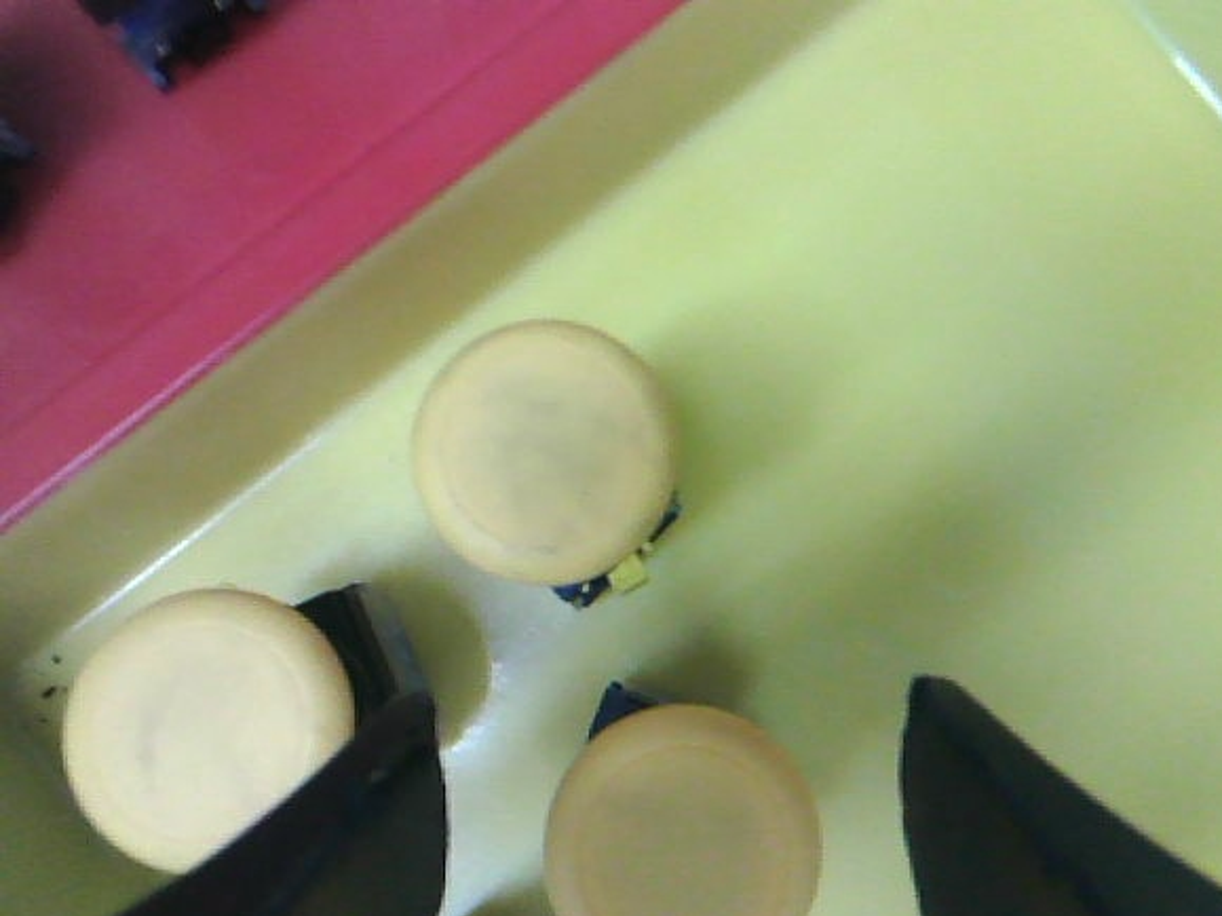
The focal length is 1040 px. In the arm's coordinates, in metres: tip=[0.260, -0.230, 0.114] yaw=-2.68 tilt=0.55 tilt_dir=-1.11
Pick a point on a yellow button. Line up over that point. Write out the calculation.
Yellow button: pixel (682, 849)
Spot straight below the gripper: (694, 750)
Offset right in the image ~ -0.002 m
Offset up in the image ~ -0.013 m
Image right, in the arm's axes = (cos(yaw), sin(yaw)) = (cos(-2.68), sin(-2.68)) = (-0.895, -0.445)
Image up, in the arm's axes = (-sin(yaw), cos(yaw)) = (0.445, -0.895)
Move = offset right * image right + offset up * image up = -0.002 * (-0.895, -0.445) + (-0.013) * (0.445, -0.895) = (-0.004, 0.013) m
New position = tip + move = (0.260, -0.230) + (-0.004, 0.013) = (0.256, -0.217) m
Distance to move = sqrt((-0.004)**2 + 0.013**2) = 0.014 m
Lined up already (within 0.02 m)? 0.014 < 0.02, so yes
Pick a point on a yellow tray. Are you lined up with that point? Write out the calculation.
Yellow tray: pixel (997, 336)
Spot straight below the gripper: (694, 750)
Offset right in the image ~ 0.069 m
Offset up in the image ~ 0.082 m
Image right, in the arm's axes = (cos(yaw), sin(yaw)) = (cos(-2.68), sin(-2.68)) = (-0.895, -0.445)
Image up, in the arm's axes = (-sin(yaw), cos(yaw)) = (0.445, -0.895)
Move = offset right * image right + offset up * image up = 0.069 * (-0.895, -0.445) + 0.082 * (0.445, -0.895) = (-0.025, -0.104) m
New position = tip + move = (0.260, -0.230) + (-0.025, -0.104) = (0.235, -0.334) m
Distance to move = sqrt((-0.025)**2 + (-0.104)**2) = 0.107 m
Lined up (within 0.02 m)? 0.107 >= 0.02, so no
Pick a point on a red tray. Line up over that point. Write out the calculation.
Red tray: pixel (184, 216)
Spot straight below the gripper: (694, 750)
Offset right in the image ~ -0.107 m
Offset up in the image ~ 0.110 m
Image right, in the arm's axes = (cos(yaw), sin(yaw)) = (cos(-2.68), sin(-2.68)) = (-0.895, -0.445)
Image up, in the arm's axes = (-sin(yaw), cos(yaw)) = (0.445, -0.895)
Move = offset right * image right + offset up * image up = -0.107 * (-0.895, -0.445) + 0.110 * (0.445, -0.895) = (0.145, -0.051) m
New position = tip + move = (0.260, -0.230) + (0.145, -0.051) = (0.405, -0.281) m
Distance to move = sqrt(0.145**2 + (-0.051)**2) = 0.154 m
Lined up already (within 0.02 m)? 0.154 >= 0.02, so no
